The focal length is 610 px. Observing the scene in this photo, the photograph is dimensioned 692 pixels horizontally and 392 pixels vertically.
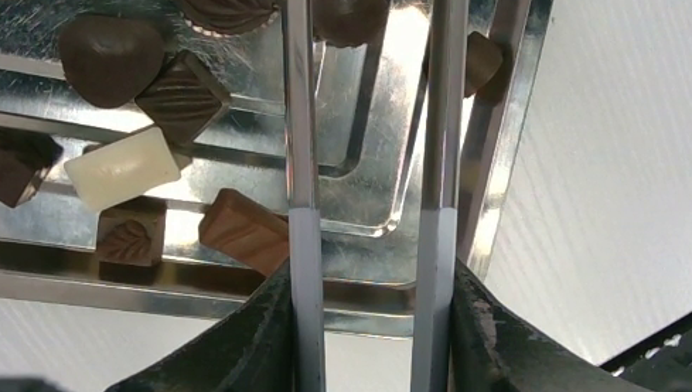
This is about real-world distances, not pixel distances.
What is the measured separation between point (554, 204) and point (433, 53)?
0.572ft

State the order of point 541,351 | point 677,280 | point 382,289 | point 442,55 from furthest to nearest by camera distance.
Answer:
point 677,280
point 382,289
point 442,55
point 541,351

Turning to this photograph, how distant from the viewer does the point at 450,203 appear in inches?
4.31

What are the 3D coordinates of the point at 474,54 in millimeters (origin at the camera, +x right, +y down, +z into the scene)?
(48, -53, 225)

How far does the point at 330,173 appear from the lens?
0.25 metres

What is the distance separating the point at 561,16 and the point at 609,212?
0.301ft

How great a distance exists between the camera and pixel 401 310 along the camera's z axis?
0.26 metres

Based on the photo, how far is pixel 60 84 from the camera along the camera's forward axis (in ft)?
0.76

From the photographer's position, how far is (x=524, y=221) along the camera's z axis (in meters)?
0.27

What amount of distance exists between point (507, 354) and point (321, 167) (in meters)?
0.17

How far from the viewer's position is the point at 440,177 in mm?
110

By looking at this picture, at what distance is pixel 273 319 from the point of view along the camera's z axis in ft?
0.34

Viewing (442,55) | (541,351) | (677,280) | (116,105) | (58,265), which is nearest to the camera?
(541,351)

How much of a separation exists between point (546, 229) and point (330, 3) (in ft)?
0.46

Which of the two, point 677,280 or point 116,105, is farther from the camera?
point 677,280

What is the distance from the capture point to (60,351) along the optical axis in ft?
0.84

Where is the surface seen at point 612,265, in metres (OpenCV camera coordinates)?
(0.125, 0.033, 0.281)

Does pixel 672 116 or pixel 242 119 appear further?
pixel 672 116

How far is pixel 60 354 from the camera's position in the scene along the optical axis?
25.6 centimetres

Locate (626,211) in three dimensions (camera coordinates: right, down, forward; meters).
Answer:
(0.130, 0.007, 0.275)

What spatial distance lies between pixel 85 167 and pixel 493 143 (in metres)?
0.15

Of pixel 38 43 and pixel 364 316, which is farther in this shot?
pixel 364 316

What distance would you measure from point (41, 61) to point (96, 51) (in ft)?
0.11
